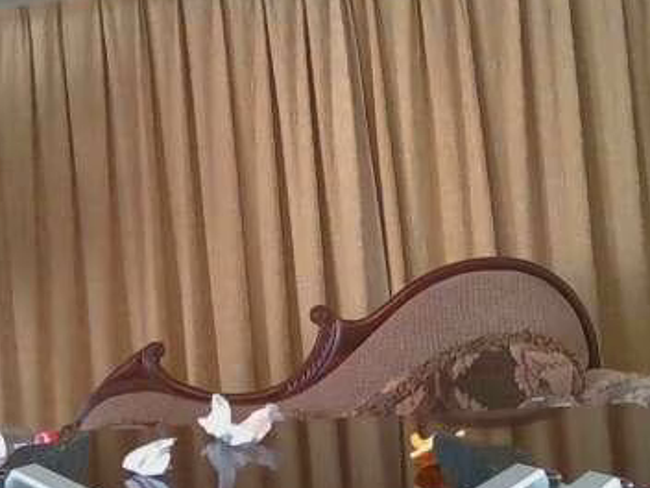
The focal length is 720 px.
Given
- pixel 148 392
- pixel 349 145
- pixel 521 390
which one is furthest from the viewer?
pixel 349 145

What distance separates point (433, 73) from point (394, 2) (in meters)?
0.32

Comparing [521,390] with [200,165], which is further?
[200,165]

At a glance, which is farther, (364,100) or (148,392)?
(364,100)

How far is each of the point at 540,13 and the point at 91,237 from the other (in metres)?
2.00

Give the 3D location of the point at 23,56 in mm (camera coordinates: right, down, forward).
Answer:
(-1308, -818, 3026)

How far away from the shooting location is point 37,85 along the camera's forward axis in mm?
3011

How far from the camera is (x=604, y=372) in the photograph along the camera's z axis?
2093mm

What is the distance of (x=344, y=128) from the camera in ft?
9.49

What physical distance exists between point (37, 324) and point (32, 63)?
3.700 ft

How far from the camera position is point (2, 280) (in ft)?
9.71

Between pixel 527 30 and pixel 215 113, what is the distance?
1266mm

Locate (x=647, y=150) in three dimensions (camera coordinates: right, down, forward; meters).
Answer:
(1.205, -0.349, 2.923)

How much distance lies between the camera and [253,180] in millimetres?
2939

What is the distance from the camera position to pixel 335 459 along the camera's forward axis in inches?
33.64

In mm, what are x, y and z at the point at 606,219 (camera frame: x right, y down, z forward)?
(1053, -90, 2893)

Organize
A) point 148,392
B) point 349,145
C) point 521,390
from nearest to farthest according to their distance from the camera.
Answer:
point 521,390
point 148,392
point 349,145

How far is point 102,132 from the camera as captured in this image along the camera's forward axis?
9.804ft

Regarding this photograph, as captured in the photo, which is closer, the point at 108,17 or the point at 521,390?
the point at 521,390

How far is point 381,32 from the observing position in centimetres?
299.2

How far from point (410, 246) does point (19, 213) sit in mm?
1650

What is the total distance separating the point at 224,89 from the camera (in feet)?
9.74

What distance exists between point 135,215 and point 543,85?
1695mm
